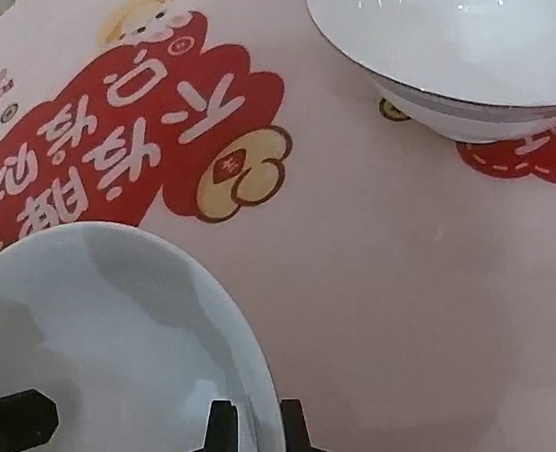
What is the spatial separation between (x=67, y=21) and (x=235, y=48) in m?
0.18

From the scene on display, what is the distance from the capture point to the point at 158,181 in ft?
0.71

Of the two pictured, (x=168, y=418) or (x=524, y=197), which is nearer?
(x=168, y=418)

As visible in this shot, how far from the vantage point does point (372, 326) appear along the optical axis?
6.20 inches

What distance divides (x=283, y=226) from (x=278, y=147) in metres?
0.04

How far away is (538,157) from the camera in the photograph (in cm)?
16.7

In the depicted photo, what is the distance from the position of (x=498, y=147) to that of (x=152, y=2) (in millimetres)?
244

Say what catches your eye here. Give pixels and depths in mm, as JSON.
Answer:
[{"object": "round pink table", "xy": [490, 341], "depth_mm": 143}]

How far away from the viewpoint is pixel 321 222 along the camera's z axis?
181 mm

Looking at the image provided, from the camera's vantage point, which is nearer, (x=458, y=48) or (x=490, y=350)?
(x=490, y=350)

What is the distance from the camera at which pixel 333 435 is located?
0.472 feet

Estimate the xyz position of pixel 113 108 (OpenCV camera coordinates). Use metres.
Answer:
(-0.091, -0.068, 0.254)

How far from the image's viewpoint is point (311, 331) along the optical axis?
0.535 ft

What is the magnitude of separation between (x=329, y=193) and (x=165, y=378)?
94 mm

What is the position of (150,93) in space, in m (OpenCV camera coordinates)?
(-0.068, -0.074, 0.250)

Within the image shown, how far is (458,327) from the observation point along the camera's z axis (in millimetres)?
148

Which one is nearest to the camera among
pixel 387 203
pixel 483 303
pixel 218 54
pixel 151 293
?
pixel 151 293

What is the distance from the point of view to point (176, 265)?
114 millimetres
